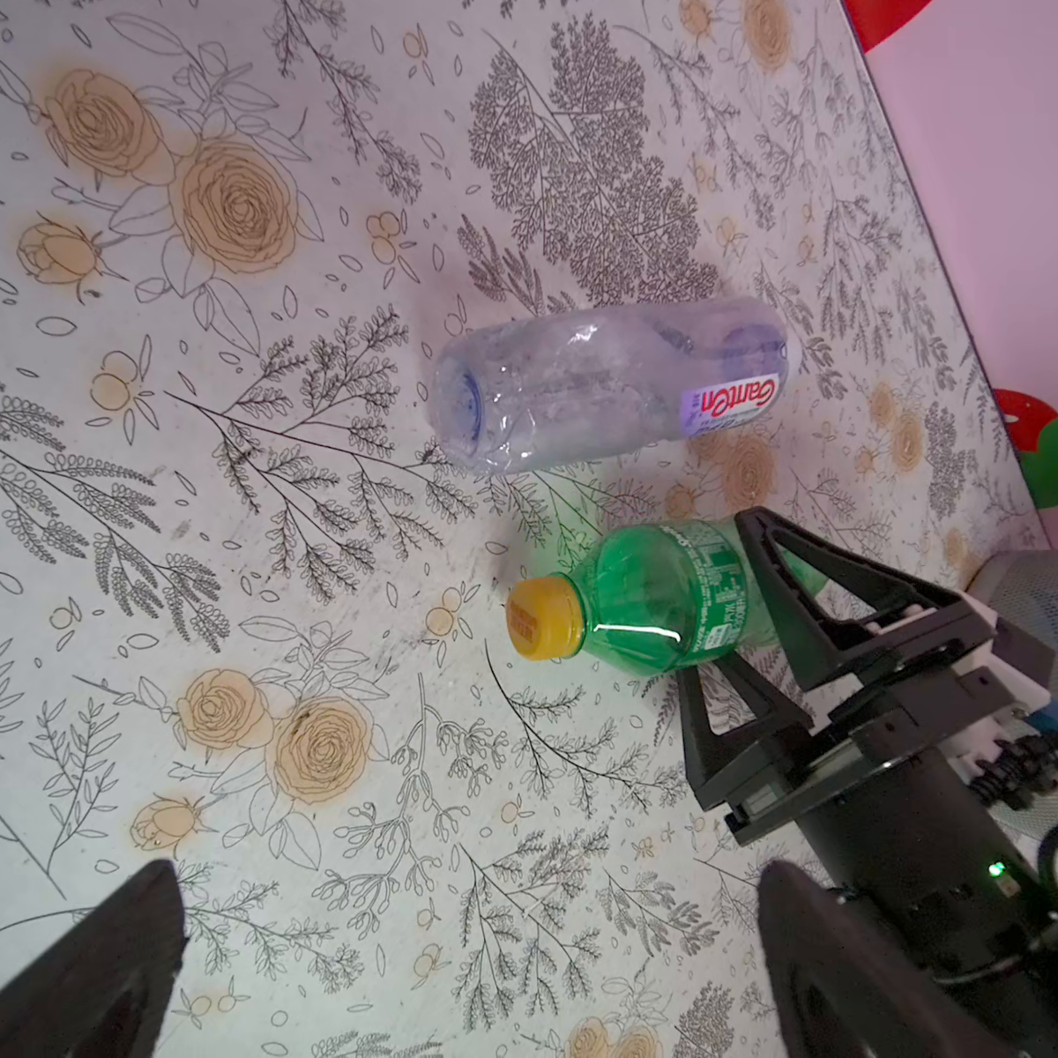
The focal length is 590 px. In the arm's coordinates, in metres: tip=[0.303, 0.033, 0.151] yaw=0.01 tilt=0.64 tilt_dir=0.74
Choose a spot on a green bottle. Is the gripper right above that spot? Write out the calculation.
Green bottle: at (652, 594)
Where the gripper would land: (277, 685)
Offset right in the picture ≈ 0.130 m
Offset up in the picture ≈ 0.029 m
Picture right, in the arm's axes = (cos(yaw), sin(yaw)) = (cos(0.01), sin(0.01)) = (1.000, 0.010)
Picture up, in the arm's axes = (-sin(yaw), cos(yaw)) = (-0.010, 1.000)
Move = offset right × picture right + offset up × picture up = 0.130 × (1.000, 0.010) + 0.029 × (-0.010, 1.000) = (0.130, 0.030) m
Target = tip + move = (0.303, 0.033) + (0.130, 0.030) = (0.433, 0.063) m
Length of the move = √(0.130² + 0.030²) = 0.133 m
Lined up (within 0.02 m)? 0.133 ≥ 0.02, so no
